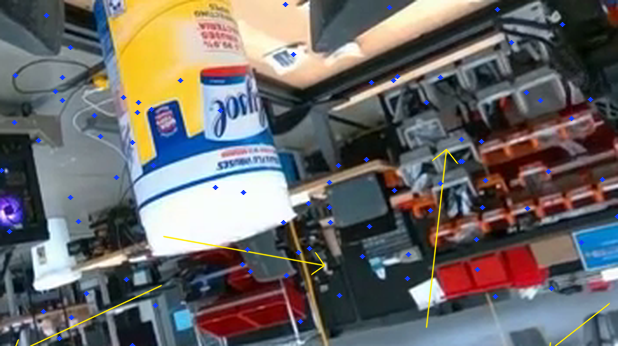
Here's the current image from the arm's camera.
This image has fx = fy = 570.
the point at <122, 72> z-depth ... 38.6 cm
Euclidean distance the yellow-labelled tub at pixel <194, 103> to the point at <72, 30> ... 16.2 cm
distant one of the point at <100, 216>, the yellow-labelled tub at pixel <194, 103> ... the point at <100, 216>
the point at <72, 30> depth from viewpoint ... 44.5 cm
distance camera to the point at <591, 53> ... 68.7 cm
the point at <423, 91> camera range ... 256.1 cm
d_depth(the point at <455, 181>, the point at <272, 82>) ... 176.1 cm
